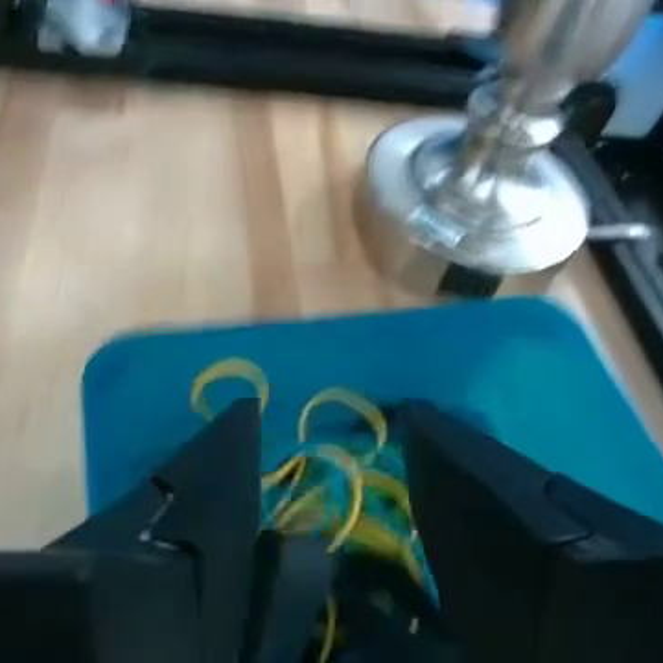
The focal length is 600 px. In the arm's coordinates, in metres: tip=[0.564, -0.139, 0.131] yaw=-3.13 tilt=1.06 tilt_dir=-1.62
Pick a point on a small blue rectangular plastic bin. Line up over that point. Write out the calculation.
Small blue rectangular plastic bin: pixel (498, 358)
Where the gripper would land: (288, 577)
Gap right in the image ≈ 0.090 m
Gap up in the image ≈ 0.098 m
Image right, in the arm's axes = (cos(yaw), sin(yaw)) = (cos(-3.13), sin(-3.13)) = (-1.000, -0.012)
Image up, in the arm's axes = (-sin(yaw), cos(yaw)) = (0.012, -1.000)
Move = gap right * image right + gap up * image up = 0.090 * (-1.000, -0.012) + 0.098 * (0.012, -1.000) = (-0.089, -0.099) m
Target = tip + move = (0.564, -0.139) + (-0.089, -0.099) = (0.475, -0.238) m
Length of the move = sqrt((-0.089)^2 + (-0.099)^2) = 0.133 m
Lined up to begin with (within 0.02 m)? 0.133 >= 0.02, so no
